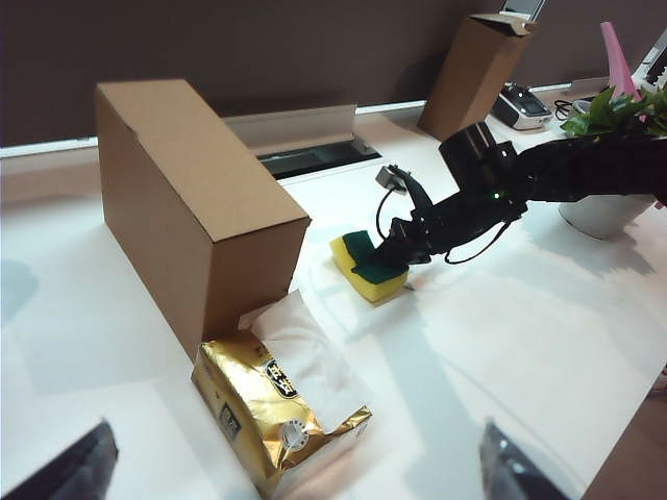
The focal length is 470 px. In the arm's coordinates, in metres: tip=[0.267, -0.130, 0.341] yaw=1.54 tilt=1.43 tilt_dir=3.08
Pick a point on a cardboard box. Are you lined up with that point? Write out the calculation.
Cardboard box: pixel (199, 208)
Where the gripper would land if lowered straight down: below the image
Gap right in the image ≈ -0.078 m
Gap up in the image ≈ 0.257 m
Image right, in the arm's axes = (cos(yaw), sin(yaw)) = (cos(1.54), sin(1.54)) = (0.031, 1.000)
Image up, in the arm's axes = (-sin(yaw), cos(yaw)) = (-1.000, 0.031)
Move = gap right × image right + gap up × image up = -0.078 × (0.031, 1.000) + 0.257 × (-1.000, 0.031) = (-0.259, -0.070) m
Target = tip + move = (0.267, -0.130) + (-0.259, -0.070) = (0.008, -0.200) m
Length of the move = √((-0.259)² + (-0.070)²) = 0.268 m
Lined up (within 0.02 m)? 0.268 ≥ 0.02, so no
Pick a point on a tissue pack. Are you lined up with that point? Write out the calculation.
Tissue pack: pixel (276, 411)
Where the gripper would land if lowered straight down: below the image
Gap right in the image ≈ 0.011 m
Gap up in the image ≈ 0.173 m
Image right, in the arm's axes = (cos(yaw), sin(yaw)) = (cos(1.54), sin(1.54)) = (0.031, 1.000)
Image up, in the arm's axes = (-sin(yaw), cos(yaw)) = (-1.000, 0.031)
Move = gap right × image right + gap up × image up = 0.011 × (0.031, 1.000) + 0.173 × (-1.000, 0.031) = (-0.173, 0.016) m
Target = tip + move = (0.267, -0.130) + (-0.173, 0.016) = (0.094, -0.114) m
Length of the move = √((-0.173)² + 0.016²) = 0.174 m
Lined up (within 0.02 m)? 0.174 ≥ 0.02, so no
